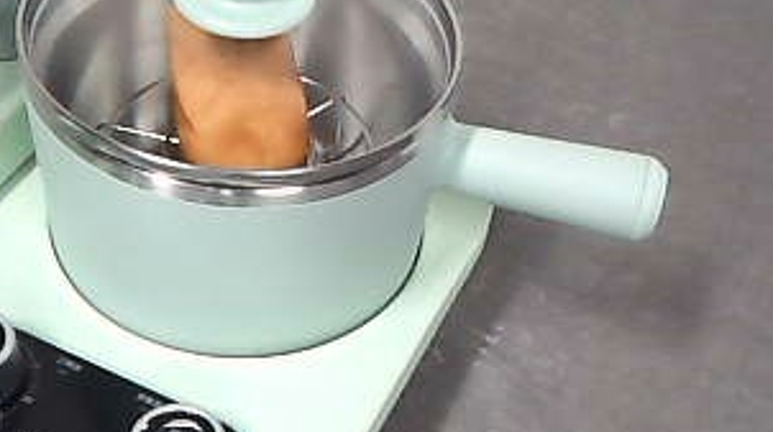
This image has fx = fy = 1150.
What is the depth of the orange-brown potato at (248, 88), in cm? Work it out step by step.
Real span: about 4.5 cm
Edges: (175, 88), (300, 88)
Apparent span = 300 - 175 = 125 px
Distance = focal length * real span / apparent span = 1150 * 4.5 / 125 = 41.4 cm
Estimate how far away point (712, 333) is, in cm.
53.7
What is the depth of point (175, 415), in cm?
40.1
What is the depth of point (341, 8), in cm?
45.1
